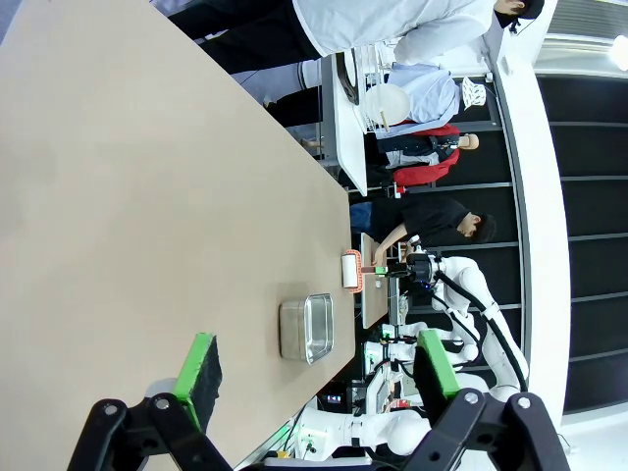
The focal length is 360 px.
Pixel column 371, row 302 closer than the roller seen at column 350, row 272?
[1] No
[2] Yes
1

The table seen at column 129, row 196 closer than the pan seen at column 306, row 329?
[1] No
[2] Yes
2

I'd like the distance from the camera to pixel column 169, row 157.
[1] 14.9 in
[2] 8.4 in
1

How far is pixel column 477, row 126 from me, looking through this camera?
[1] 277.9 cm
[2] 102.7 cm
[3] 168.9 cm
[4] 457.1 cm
4

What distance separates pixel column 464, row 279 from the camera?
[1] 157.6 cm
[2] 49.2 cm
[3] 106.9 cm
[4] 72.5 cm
3

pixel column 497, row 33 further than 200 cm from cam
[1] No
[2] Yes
2

